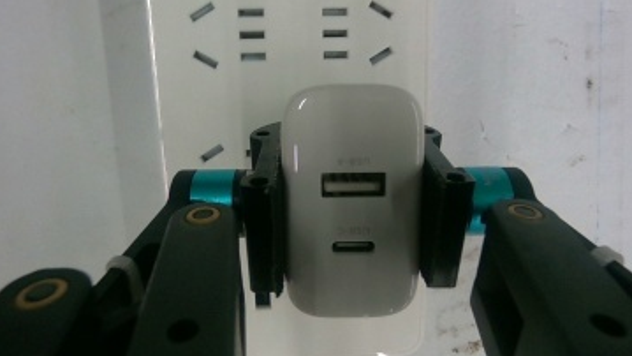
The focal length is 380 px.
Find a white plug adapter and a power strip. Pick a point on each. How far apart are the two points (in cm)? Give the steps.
White plug adapter: pixel (351, 127), depth ~ 7.1 cm
Power strip: pixel (268, 30), depth ~ 11.6 cm
Difference in the image plane ~ 4.0 cm
Depth difference = 11.6 - 7.1 = 4.5 cm
Straight-line distance = sqrt(difference in the image plane**2 + depth difference**2) = sqrt(4.0**2 + 4.5**2) = 6.0 cm
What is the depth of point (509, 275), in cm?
6.1
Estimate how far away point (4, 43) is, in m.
0.137
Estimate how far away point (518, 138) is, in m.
0.160
